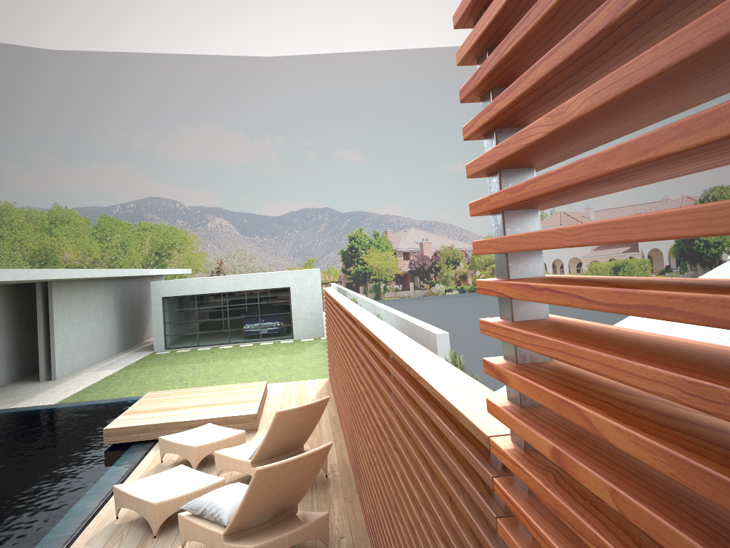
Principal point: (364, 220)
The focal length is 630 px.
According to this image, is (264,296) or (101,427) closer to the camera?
(101,427)

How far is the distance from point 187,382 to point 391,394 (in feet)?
48.5

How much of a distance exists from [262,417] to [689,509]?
9.12m

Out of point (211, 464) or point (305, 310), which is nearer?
point (211, 464)

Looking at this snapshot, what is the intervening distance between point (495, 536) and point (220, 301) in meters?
25.0

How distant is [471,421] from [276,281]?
24594mm

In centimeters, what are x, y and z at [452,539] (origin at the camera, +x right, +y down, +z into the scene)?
(26, 93, 185)

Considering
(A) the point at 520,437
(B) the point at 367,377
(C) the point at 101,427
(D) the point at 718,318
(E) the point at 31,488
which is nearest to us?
(D) the point at 718,318

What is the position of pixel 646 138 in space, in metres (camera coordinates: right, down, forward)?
(0.31, -0.09, 0.68)

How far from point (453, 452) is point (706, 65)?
1.47 meters

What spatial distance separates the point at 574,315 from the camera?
31034mm

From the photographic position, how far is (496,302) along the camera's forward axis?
43.0m

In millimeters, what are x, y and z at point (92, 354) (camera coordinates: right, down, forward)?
(-9645, 4707, 22284)

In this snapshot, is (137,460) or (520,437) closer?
(520,437)

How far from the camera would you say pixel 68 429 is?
9.48m

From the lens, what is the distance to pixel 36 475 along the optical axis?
729 centimetres

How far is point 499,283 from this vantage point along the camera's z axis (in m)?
1.23

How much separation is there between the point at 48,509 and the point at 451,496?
5822mm

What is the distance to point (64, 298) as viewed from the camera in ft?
65.8

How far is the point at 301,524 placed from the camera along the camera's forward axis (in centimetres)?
462

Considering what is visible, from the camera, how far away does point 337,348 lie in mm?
8316

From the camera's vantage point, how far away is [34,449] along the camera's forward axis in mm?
8457

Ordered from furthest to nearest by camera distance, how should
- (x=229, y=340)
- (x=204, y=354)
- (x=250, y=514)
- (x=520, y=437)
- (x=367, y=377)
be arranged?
1. (x=229, y=340)
2. (x=204, y=354)
3. (x=250, y=514)
4. (x=367, y=377)
5. (x=520, y=437)
